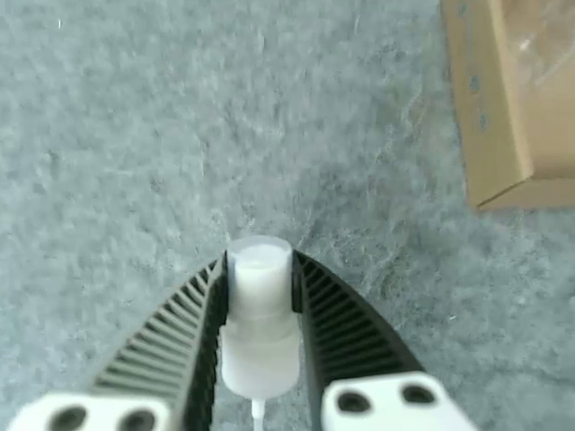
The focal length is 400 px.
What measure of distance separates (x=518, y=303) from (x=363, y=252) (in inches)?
3.07

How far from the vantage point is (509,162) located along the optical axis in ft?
0.571

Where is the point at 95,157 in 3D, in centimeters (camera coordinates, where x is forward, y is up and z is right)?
(23.1, 3.5, -10.8)

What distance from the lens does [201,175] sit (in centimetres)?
22.3

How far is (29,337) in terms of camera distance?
0.217m

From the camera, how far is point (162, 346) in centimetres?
9.2

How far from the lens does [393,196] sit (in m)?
0.213

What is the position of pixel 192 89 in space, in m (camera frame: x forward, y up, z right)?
(0.236, 0.075, -0.054)

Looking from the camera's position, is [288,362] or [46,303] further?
[46,303]

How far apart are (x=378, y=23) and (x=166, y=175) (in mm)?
149

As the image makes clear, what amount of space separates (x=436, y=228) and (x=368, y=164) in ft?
0.157

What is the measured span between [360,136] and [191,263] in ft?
0.374

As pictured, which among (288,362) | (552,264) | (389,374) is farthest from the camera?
(552,264)

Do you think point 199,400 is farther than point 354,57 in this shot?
No

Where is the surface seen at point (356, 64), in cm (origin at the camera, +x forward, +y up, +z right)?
(23.1, 8.8, 4.0)

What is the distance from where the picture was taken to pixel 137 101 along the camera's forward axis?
23.6cm

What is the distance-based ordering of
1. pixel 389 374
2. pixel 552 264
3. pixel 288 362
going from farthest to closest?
pixel 552 264, pixel 288 362, pixel 389 374

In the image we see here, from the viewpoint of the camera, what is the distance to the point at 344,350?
0.090 meters

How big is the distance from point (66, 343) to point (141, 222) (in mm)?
75

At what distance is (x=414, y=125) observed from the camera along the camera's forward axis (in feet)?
0.722

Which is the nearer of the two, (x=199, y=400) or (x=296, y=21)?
(x=199, y=400)

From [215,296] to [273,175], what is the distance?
117 mm

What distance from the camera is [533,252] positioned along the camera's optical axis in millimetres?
203
